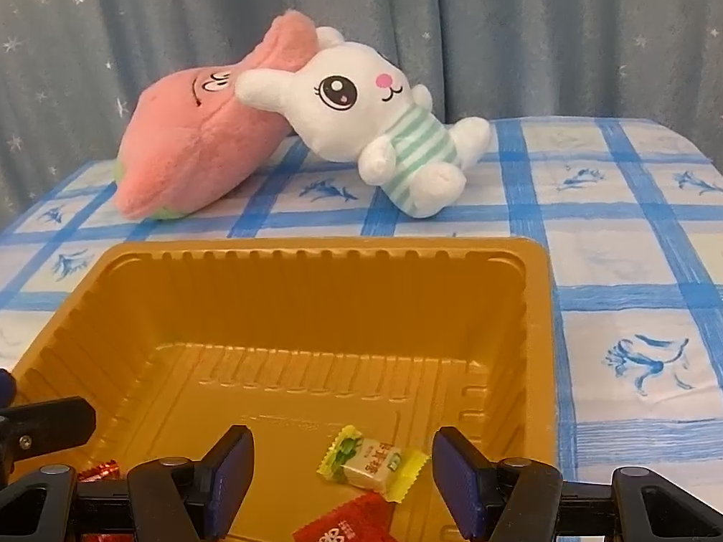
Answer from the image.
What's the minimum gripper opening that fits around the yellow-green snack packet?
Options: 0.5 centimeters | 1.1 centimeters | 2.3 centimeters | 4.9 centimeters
2.3 centimeters
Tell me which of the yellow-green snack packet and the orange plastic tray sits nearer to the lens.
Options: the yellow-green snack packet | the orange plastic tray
the yellow-green snack packet
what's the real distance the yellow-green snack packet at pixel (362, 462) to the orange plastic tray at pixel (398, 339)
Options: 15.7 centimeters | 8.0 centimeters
8.0 centimeters
